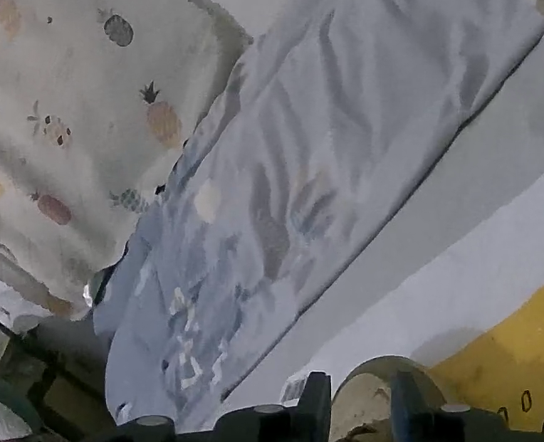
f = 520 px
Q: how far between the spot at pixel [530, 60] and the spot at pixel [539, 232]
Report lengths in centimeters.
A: 27.8 centimeters.
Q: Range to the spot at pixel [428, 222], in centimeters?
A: 45.0 centimeters.
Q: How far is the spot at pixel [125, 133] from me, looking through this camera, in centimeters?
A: 139.7 centimeters.
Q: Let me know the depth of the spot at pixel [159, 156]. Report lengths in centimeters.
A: 141.1 centimeters.
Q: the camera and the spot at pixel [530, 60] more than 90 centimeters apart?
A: No.
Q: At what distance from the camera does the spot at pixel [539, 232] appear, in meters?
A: 0.253 meters.
